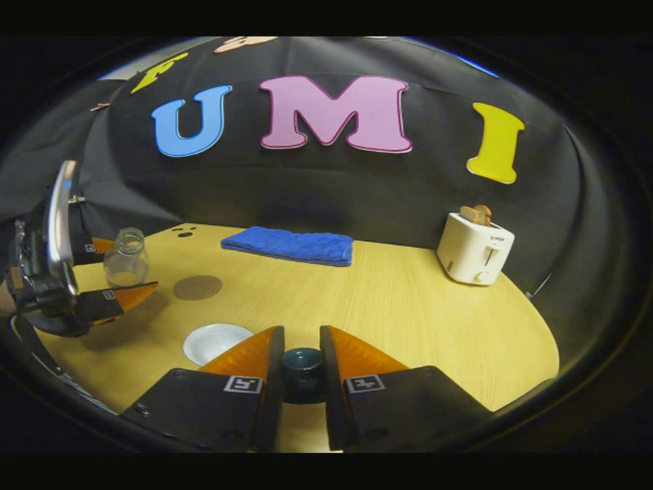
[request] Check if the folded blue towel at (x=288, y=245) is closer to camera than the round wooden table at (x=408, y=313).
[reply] no
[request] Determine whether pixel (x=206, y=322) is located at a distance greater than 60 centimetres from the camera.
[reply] no
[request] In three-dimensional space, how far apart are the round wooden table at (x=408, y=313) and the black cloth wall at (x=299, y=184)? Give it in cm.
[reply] about 44.3 centimetres
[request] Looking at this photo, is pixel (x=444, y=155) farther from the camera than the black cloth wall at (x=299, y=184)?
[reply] no
